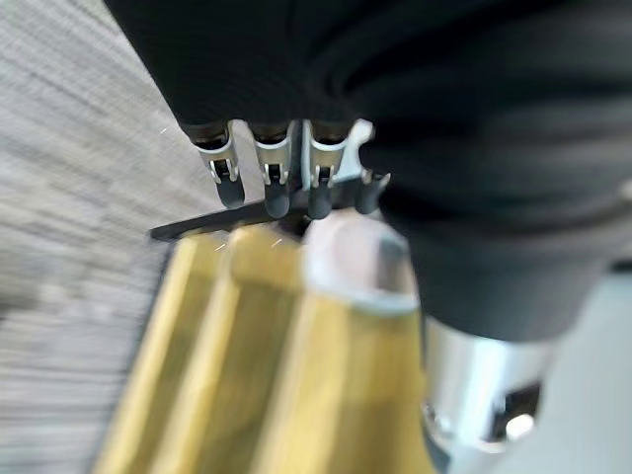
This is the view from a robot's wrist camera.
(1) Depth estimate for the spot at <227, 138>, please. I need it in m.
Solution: approximately 0.120 metres
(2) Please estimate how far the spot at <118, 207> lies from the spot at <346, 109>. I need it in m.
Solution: approximately 0.637 metres
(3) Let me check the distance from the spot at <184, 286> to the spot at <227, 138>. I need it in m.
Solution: approximately 0.510 metres
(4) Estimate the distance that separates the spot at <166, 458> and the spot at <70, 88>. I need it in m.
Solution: approximately 0.602 metres
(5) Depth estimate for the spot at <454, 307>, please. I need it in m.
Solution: approximately 0.071 metres
